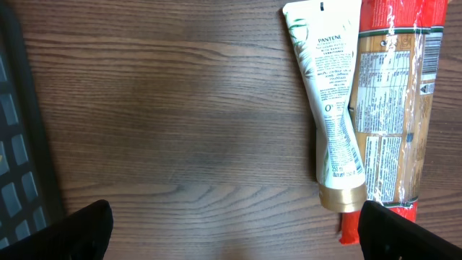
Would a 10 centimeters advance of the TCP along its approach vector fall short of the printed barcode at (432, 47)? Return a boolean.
true

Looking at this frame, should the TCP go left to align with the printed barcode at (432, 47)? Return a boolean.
false

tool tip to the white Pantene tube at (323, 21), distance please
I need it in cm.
20.5 centimeters

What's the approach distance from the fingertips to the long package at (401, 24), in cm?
17.0 centimeters

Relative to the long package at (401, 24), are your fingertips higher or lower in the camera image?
lower

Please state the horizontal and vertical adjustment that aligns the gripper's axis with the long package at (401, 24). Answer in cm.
16.0 centimeters right, 6.6 centimeters up

